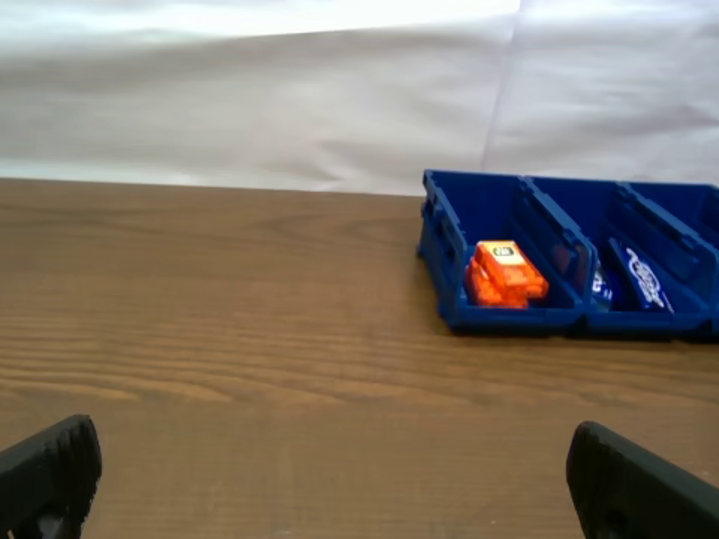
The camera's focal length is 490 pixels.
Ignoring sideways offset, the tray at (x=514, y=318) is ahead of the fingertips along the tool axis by 24.9 cm.
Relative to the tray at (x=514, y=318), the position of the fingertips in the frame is lower.
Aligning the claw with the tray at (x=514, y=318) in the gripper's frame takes 12.8 cm right and 12.1 cm down.
